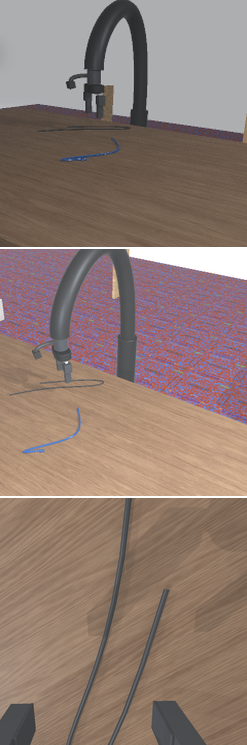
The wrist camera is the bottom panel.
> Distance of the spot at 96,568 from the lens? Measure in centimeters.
About 13.8 centimeters.
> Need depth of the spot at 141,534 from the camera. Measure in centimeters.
About 13.8 centimeters.
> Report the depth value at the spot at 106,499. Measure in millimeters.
About 127 millimeters.
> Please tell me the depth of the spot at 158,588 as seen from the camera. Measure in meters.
About 0.152 meters.
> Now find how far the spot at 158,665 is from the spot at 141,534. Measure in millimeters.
About 113 millimeters.
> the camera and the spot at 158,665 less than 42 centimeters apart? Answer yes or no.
Yes.
